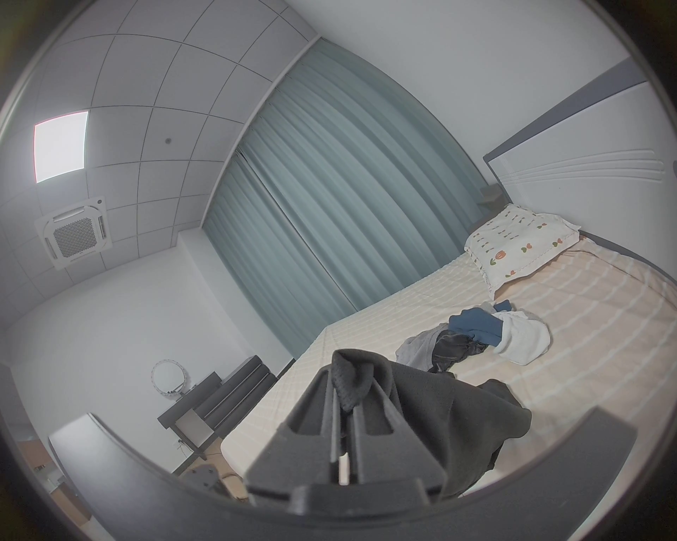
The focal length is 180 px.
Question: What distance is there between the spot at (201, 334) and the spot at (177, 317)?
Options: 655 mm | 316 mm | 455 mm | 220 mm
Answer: 455 mm

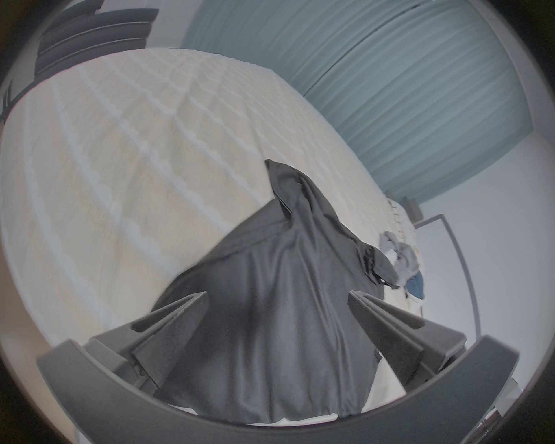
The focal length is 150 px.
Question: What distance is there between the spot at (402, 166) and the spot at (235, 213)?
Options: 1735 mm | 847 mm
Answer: 1735 mm

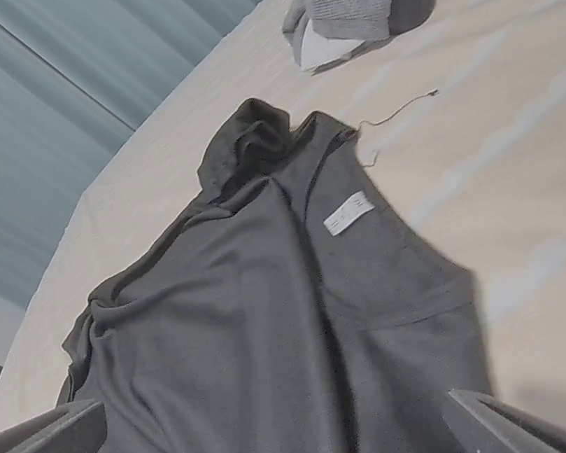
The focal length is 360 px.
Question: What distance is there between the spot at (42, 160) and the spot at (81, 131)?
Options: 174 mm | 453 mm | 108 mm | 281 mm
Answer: 281 mm

